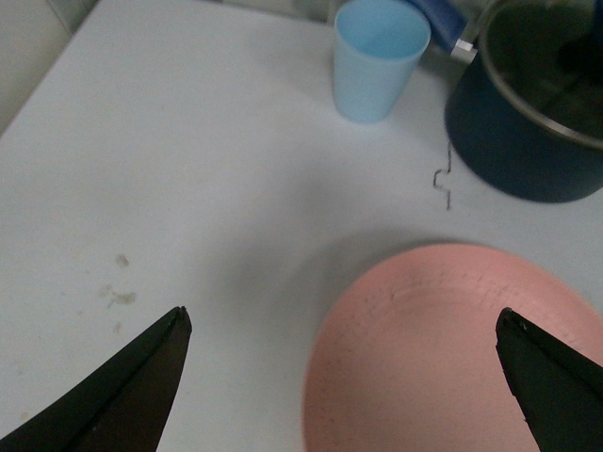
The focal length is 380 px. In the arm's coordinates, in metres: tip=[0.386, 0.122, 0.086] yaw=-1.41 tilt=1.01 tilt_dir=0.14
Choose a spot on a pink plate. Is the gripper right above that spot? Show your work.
Pink plate: pixel (452, 348)
Going straight down, the gripper lands at: (298, 383)
Gap right in the picture ≈ 0.113 m
Gap up in the picture ≈ 0.025 m
Picture right, in the arm's axes = (cos(yaw), sin(yaw)) = (cos(-1.41), sin(-1.41)) = (0.160, -0.987)
Picture up, in the arm's axes = (-sin(yaw), cos(yaw)) = (0.987, 0.160)
Move = gap right × picture right + gap up × picture up = 0.113 × (0.160, -0.987) + 0.025 × (0.987, 0.160) = (0.043, -0.108) m
Target = tip + move = (0.386, 0.122) + (0.043, -0.108) = (0.429, 0.014) m
Distance to move = √(0.043² + (-0.108)²) = 0.116 m
Lined up (within 0.02 m)? 0.116 ≥ 0.02, so no
